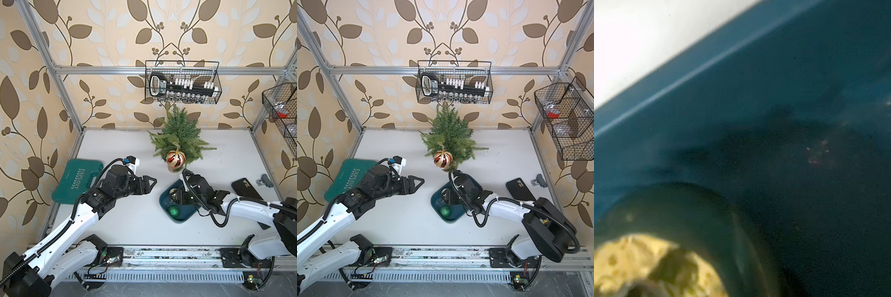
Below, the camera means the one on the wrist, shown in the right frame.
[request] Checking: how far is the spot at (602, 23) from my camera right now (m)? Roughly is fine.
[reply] 0.15
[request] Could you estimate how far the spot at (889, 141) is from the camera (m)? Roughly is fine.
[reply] 0.11
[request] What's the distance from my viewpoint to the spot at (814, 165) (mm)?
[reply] 118
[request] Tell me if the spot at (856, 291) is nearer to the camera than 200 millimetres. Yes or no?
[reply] yes
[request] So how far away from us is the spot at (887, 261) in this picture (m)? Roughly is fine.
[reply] 0.11
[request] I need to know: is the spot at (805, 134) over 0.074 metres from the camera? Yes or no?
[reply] yes
